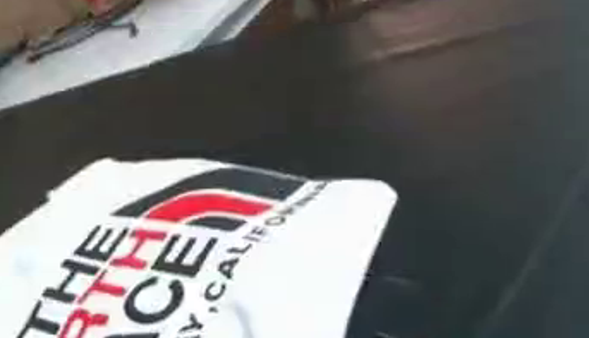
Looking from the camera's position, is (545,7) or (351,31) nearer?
(545,7)

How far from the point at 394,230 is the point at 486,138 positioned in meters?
0.086

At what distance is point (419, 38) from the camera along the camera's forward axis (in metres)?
0.493

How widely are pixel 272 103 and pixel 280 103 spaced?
0.011m

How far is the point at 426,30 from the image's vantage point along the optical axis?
50.7 centimetres

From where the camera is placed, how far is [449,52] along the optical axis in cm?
44.7

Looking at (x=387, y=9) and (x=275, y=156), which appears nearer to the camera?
(x=275, y=156)

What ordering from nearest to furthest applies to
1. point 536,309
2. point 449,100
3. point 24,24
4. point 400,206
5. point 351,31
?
point 536,309
point 400,206
point 449,100
point 351,31
point 24,24

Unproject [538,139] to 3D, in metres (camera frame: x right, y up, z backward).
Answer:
(0.131, 0.015, -0.311)

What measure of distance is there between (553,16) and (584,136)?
0.550 ft

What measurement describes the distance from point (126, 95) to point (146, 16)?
582mm

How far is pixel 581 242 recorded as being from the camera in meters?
0.238

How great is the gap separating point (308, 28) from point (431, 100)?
290 mm

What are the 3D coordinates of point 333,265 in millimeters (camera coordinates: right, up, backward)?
(18, -44, -254)

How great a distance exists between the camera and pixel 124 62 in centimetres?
93.4

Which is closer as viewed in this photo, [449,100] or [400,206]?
[400,206]

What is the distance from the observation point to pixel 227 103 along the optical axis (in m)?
0.551

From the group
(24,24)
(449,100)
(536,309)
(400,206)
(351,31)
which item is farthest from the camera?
(24,24)

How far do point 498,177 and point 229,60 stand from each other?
44.0 cm

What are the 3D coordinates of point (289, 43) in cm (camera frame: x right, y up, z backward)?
(-0.7, 13.6, -63.1)

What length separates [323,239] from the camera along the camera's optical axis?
267mm

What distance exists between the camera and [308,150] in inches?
15.93

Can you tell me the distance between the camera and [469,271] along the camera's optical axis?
0.247 m
